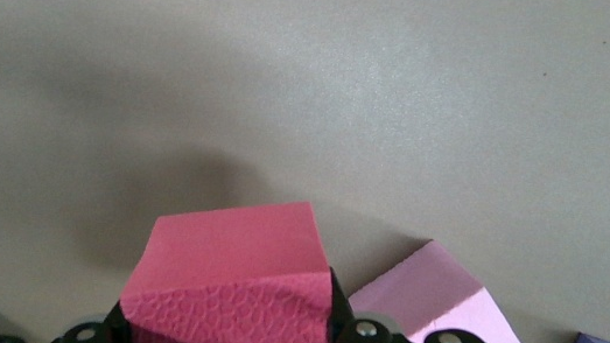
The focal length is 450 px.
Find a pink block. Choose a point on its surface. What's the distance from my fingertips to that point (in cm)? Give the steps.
Where the fingertips would meet: pixel (237, 284), depth ≈ 16.4 cm
Pink block: pixel (226, 295), depth ≈ 12.4 cm
Forward = object depth - fingertip depth = 12.4 - 16.4 = -4.0 cm
Right of the fingertips ≈ 0.0 cm
Down from the fingertips ≈ -1.1 cm
Straight-line distance = √(forward² + right² + down²) = √((-4.0)² + 0.0² + (-1.1)²) = 4.1 cm
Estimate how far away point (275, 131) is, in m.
0.242
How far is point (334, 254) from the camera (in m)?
0.250
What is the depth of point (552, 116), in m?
0.246
